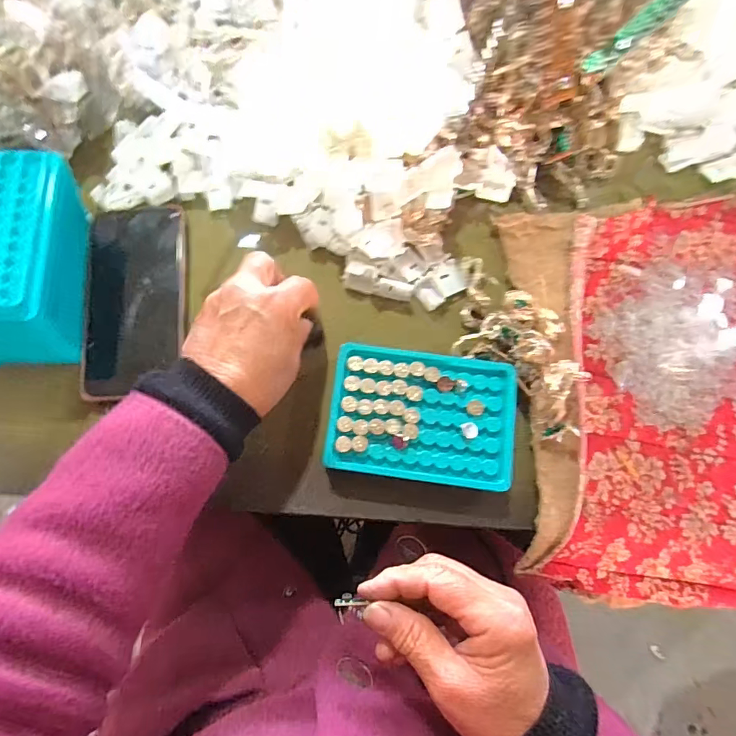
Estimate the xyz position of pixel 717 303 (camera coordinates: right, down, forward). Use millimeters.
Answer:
(276, -46, 415)

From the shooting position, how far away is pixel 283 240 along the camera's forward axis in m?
0.416

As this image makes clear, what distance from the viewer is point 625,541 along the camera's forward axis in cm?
34.2

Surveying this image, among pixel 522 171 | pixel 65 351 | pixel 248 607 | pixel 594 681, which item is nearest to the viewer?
pixel 65 351

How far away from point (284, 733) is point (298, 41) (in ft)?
1.584

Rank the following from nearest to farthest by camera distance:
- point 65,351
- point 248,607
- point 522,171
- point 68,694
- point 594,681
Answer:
point 68,694 → point 65,351 → point 248,607 → point 522,171 → point 594,681

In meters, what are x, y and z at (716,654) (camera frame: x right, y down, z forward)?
(0.698, 0.583, 0.945)

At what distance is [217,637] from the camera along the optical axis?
0.371 m

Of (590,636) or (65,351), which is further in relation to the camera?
(590,636)

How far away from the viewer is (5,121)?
38.8 centimetres

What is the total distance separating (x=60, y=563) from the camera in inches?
8.48

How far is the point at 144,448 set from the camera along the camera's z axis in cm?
25.0

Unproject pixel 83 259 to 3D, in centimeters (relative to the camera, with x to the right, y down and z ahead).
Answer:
(-22.7, -8.3, 37.7)

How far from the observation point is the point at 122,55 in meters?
0.417

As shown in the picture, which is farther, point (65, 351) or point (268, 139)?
point (268, 139)

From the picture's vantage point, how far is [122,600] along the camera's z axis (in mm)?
228

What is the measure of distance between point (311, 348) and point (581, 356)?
8.25 inches

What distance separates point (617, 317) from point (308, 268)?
25.2 centimetres

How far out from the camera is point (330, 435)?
33.5 cm

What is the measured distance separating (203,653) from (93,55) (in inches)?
19.79

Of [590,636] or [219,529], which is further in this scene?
[590,636]

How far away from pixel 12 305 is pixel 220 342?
14.1 cm

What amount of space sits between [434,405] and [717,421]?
0.217 meters
